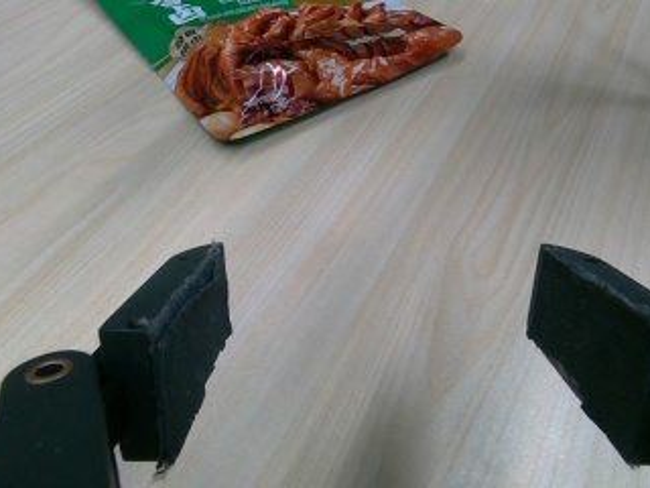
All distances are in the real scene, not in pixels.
Input: What's the straight distance from point (x=334, y=263) over to point (x=543, y=328)?
Output: 3.7 inches
Input: What's the straight distance from point (x=456, y=149) over to point (x=90, y=334)?
Output: 6.9 inches
Input: What's the straight distance from point (x=419, y=299) over to point (x=441, y=403)?
Output: 1.5 inches
Input: Tell me how much more distant point (x=441, y=403) is than point (x=543, y=328).
Output: 2.0 inches
Input: Say the depth of point (x=133, y=149).
Output: 8.5 inches
